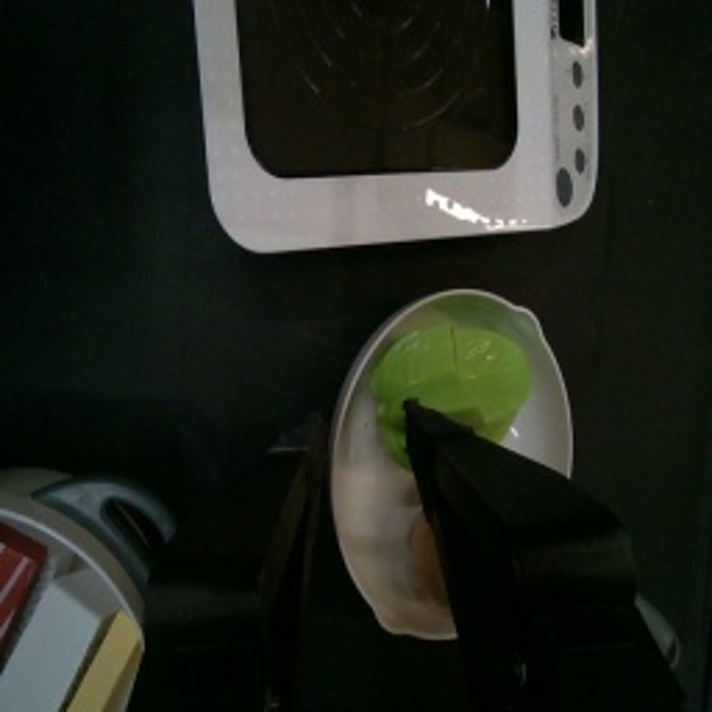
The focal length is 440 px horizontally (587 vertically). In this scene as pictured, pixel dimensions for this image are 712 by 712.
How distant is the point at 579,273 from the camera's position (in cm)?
22.3

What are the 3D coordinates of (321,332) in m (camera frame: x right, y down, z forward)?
(-0.016, -0.009, 0.193)

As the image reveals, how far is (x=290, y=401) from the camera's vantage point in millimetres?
191

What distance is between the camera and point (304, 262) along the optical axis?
18.9 centimetres

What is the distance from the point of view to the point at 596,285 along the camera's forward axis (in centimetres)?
22.6

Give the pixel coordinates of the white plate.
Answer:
(549, 418)

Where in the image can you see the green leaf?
(463,376)

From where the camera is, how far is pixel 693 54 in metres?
0.233

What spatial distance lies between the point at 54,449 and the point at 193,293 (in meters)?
0.070

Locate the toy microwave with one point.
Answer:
(218,168)

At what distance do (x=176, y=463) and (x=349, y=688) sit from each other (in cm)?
11.7

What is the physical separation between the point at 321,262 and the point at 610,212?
154 millimetres

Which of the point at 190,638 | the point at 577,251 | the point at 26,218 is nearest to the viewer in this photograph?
the point at 190,638

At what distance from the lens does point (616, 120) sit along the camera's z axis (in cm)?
22.2

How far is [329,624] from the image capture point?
0.207 m

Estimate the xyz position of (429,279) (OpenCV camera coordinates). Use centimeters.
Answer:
(3.4, -2.8, 20.3)

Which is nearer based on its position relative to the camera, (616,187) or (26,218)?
(26,218)

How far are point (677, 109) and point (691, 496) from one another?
16.3 centimetres

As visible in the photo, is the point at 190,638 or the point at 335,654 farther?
the point at 335,654

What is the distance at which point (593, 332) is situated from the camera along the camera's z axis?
0.746 feet
